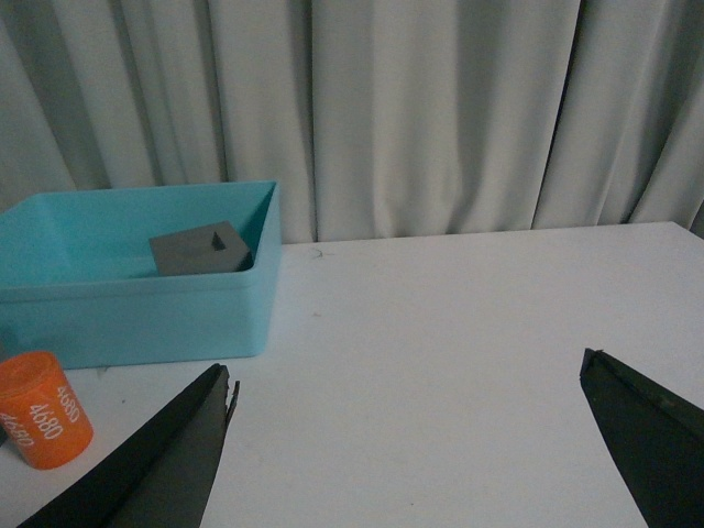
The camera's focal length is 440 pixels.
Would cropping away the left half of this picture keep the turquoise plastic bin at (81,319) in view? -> No.
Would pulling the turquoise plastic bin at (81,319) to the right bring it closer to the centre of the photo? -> Yes.
